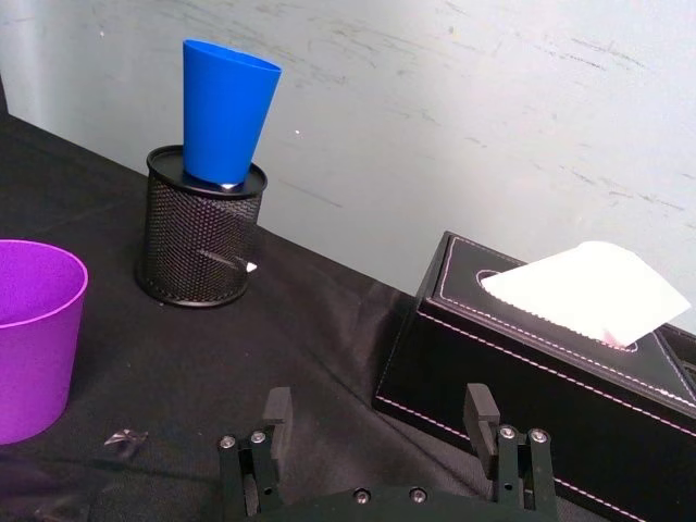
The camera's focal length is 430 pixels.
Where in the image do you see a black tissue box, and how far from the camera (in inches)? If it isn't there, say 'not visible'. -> (522, 360), 9.4 inches
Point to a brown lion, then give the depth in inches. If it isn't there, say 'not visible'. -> not visible
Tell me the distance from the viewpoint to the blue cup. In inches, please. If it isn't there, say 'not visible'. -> 10.5 inches.
